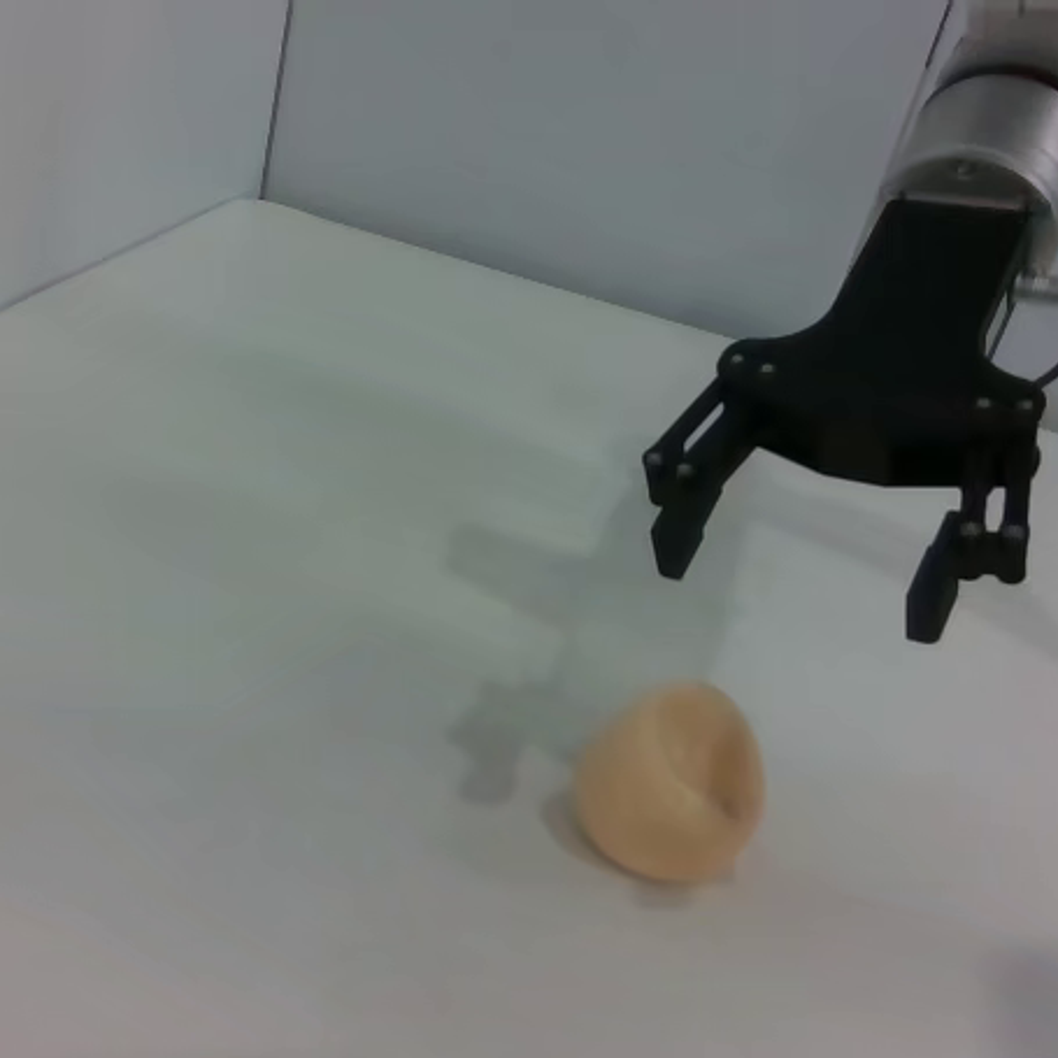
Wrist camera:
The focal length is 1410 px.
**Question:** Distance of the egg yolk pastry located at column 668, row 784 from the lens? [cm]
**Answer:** From where the picture was taken, the egg yolk pastry located at column 668, row 784 is about 43 cm away.

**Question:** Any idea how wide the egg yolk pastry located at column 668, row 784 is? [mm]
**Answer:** Width-wise, the egg yolk pastry located at column 668, row 784 comes in at 61 mm.

